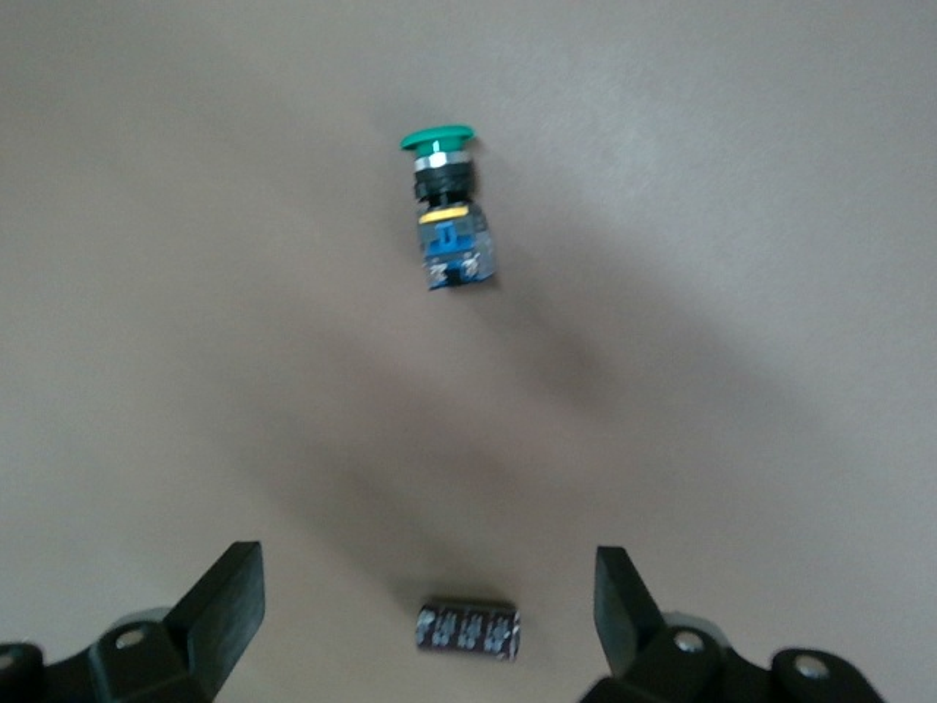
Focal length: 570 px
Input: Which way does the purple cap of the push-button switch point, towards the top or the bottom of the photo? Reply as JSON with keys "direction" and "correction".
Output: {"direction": "top", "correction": "The cap is green, not purple."}
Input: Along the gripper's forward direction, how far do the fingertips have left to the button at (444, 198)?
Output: 0.135 meters forward.
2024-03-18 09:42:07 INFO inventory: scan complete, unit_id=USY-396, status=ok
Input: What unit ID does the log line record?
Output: The log line records the unit ID USY-396.
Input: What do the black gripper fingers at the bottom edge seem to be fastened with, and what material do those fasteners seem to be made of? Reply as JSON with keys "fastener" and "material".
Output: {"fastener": "screws or bolts", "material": "metal"}
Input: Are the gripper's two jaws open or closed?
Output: The gripper's two jaws are open.
